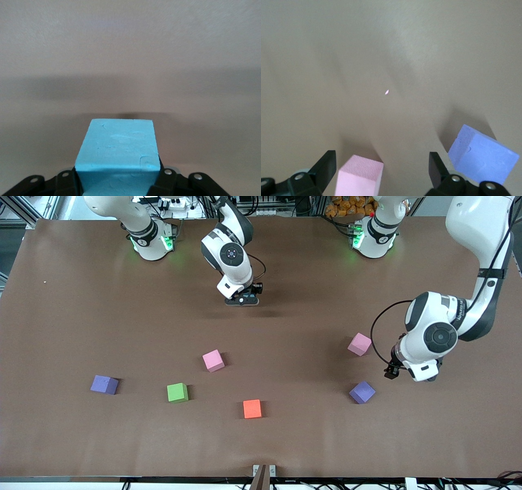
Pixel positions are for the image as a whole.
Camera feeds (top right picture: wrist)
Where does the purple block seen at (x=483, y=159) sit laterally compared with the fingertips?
13.0 cm to the right.

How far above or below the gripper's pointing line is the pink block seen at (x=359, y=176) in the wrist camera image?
5.9 cm down.

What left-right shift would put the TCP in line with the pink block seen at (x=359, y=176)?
4.1 cm to the left.

